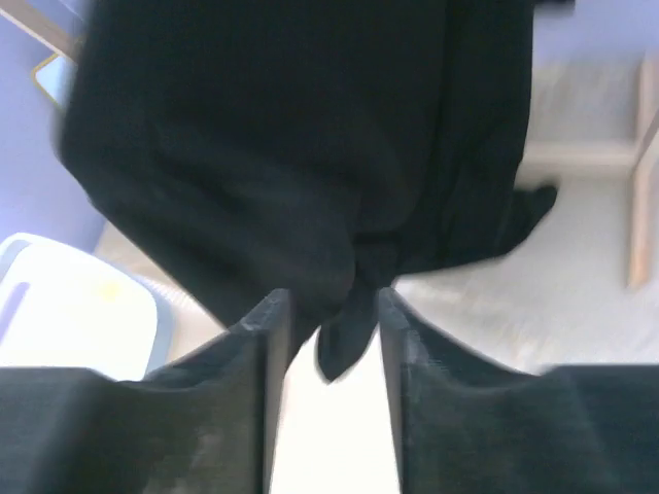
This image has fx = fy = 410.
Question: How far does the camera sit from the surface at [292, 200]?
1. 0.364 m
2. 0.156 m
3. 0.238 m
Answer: 3

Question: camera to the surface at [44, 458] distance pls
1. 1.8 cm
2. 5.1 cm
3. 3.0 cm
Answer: 3

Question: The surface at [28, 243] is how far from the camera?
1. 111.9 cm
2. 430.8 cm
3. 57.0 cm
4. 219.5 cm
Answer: 3

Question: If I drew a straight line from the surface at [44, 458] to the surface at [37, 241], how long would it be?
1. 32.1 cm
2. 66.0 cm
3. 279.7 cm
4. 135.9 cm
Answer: 2

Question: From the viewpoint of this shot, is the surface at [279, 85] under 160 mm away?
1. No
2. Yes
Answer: 1

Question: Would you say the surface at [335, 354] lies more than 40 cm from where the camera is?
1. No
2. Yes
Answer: 2

